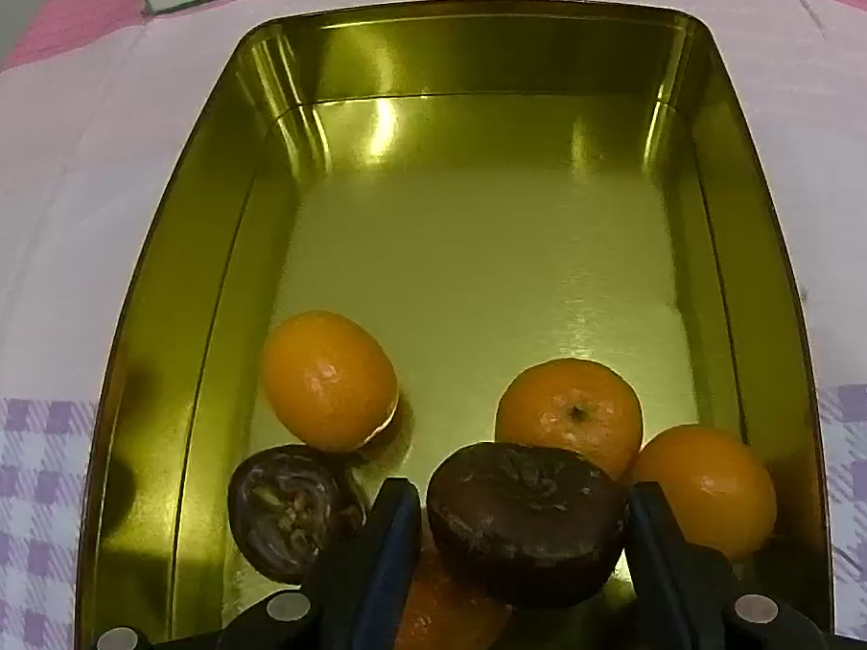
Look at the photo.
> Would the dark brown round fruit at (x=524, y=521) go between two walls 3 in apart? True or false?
true
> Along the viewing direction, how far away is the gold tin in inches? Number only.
8.2
